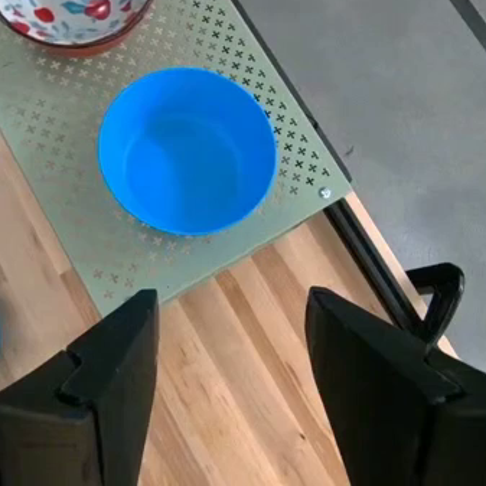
Does the blue bowl near (188, 146) lie closer than 200 millimetres to the tips of the claw? -> No
